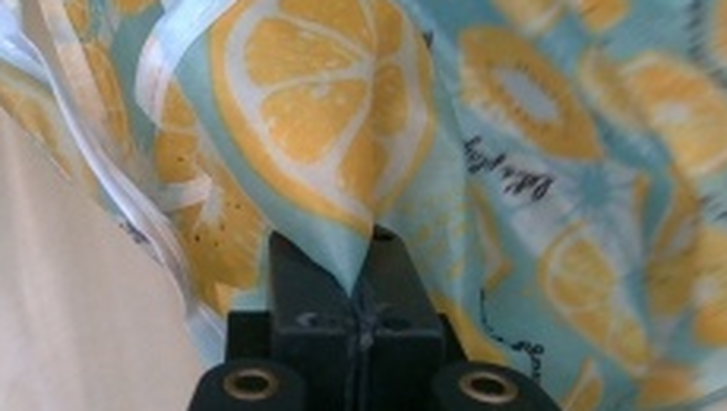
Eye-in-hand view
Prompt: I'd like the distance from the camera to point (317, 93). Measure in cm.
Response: Depth: 9.2 centimeters.

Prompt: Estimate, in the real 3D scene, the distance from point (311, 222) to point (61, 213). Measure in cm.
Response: 18.4 centimeters

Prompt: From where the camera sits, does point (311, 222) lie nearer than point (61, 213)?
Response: yes

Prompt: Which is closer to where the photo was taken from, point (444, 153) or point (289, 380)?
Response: Point (289, 380) is closer.

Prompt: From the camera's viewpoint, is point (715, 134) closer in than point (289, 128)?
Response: no

